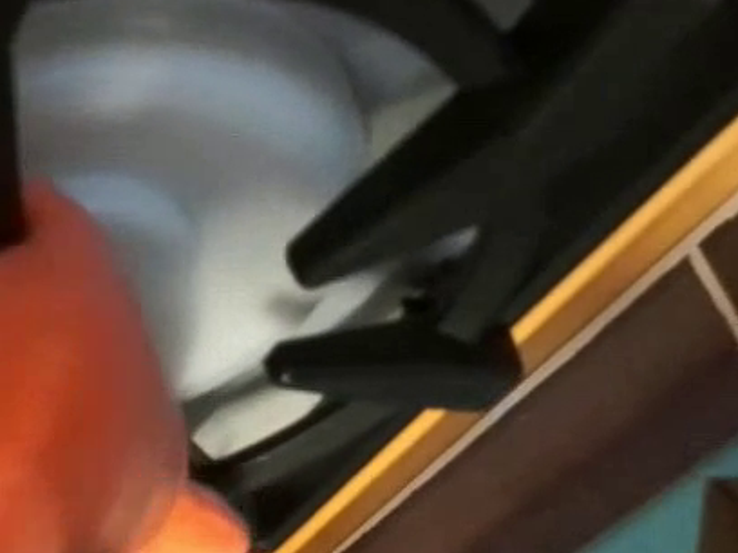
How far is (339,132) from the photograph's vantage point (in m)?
0.150

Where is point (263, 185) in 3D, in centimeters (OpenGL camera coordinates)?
(-1.2, 1.0, -15.1)

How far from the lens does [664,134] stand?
0.531ft

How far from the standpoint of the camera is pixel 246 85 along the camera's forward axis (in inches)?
5.45

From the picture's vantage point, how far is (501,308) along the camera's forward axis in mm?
180

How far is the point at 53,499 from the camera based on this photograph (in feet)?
0.400

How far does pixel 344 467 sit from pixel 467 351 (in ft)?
0.119

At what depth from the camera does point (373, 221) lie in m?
0.148

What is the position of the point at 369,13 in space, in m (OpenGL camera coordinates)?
(0.000, 0.025, -0.129)

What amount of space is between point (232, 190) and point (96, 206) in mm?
16

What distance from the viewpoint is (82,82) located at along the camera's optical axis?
0.424 ft

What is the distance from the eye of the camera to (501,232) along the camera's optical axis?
16.3 cm

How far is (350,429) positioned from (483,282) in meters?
0.039

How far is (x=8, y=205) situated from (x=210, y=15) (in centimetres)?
2.7

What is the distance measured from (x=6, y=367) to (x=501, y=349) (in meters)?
0.084

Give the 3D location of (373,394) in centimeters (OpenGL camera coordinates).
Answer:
(0.0, -1.6, -17.8)

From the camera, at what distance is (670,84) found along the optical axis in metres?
0.158
